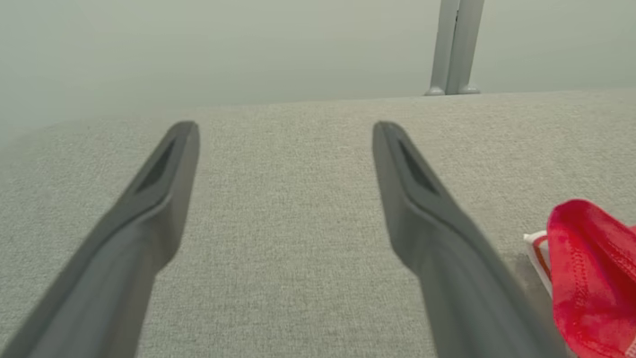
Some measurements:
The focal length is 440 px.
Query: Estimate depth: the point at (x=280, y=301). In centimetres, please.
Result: Depth: 27.5 centimetres.
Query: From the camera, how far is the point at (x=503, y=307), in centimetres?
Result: 6.9 centimetres, roughly.
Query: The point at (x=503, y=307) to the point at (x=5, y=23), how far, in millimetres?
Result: Around 856 millimetres, point to point.
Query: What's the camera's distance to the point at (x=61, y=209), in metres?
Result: That's 0.342 metres.
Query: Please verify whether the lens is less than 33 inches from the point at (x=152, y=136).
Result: Yep
